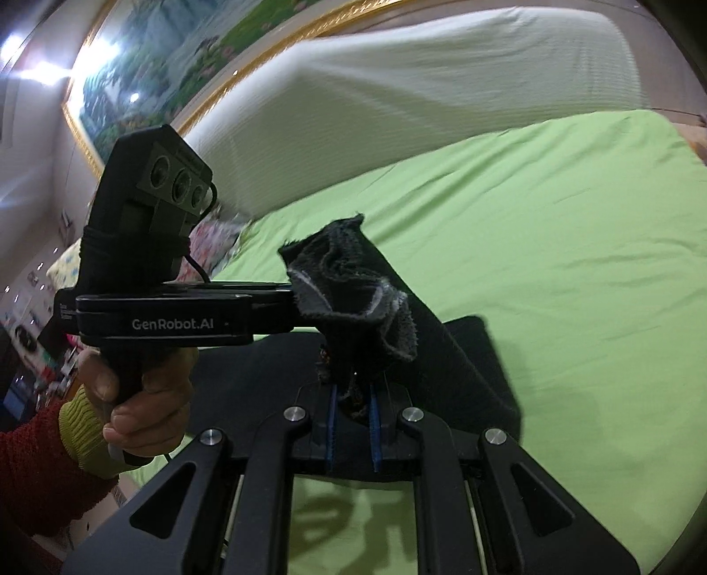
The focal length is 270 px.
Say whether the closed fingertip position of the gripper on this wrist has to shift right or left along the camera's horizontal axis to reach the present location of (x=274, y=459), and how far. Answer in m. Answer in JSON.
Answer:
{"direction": "left", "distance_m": 0.021}

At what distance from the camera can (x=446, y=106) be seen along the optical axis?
17.27 inches

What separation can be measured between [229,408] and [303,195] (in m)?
0.55

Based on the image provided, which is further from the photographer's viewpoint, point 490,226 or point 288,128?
point 288,128

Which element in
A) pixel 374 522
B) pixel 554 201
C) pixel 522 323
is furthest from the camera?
pixel 554 201

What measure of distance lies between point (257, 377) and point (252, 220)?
0.57 m

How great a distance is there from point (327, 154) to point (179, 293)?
0.59m

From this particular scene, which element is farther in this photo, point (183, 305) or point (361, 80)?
point (361, 80)

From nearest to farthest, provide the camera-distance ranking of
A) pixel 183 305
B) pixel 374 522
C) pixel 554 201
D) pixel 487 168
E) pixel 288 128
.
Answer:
pixel 183 305 → pixel 374 522 → pixel 554 201 → pixel 487 168 → pixel 288 128

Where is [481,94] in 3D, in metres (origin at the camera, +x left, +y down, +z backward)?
(-0.270, -0.392, -0.398)

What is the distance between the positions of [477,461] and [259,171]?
2.430ft

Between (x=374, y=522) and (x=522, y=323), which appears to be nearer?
(x=374, y=522)

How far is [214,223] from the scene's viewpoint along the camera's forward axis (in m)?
0.73

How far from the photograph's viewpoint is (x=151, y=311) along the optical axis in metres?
0.08

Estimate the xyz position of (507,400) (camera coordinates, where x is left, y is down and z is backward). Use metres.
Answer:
(-0.122, 0.085, -0.170)

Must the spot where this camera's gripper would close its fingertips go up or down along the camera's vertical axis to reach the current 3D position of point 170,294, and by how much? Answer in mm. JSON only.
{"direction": "up", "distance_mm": 34}

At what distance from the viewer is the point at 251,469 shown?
0.06 metres

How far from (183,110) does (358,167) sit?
0.76m

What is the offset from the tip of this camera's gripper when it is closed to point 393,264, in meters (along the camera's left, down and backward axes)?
(-0.062, -0.070, -0.241)

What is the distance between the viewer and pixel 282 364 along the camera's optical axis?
11.83 inches

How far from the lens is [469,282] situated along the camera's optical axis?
0.922 feet

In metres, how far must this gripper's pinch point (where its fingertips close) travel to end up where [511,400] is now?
0.14

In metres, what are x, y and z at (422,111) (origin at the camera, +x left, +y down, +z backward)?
(-0.153, -0.365, -0.461)

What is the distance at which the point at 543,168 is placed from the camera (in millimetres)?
322

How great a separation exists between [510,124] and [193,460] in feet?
2.15

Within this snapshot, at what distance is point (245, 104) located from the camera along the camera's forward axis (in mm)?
517

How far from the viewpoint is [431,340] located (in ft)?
0.49
